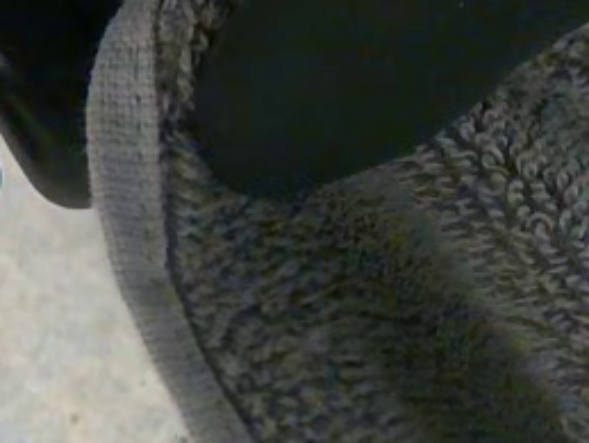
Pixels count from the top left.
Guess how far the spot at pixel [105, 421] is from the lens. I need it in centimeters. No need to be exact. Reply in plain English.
In camera coordinates, the spot at pixel [105, 421] has a depth of 63 cm.
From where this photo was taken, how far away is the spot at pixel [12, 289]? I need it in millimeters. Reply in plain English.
From the lens, the spot at pixel [12, 289] is about 628 mm away.
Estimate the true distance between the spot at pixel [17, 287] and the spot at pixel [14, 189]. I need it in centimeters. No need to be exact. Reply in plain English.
A string stretched from the spot at pixel [17, 287] to the spot at pixel [14, 189] would measure 7 cm.
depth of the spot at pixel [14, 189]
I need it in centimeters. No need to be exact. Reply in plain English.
The depth of the spot at pixel [14, 189] is 64 cm.
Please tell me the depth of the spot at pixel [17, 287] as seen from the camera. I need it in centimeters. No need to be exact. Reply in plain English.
Measured from the camera, the spot at pixel [17, 287] is 63 cm away.
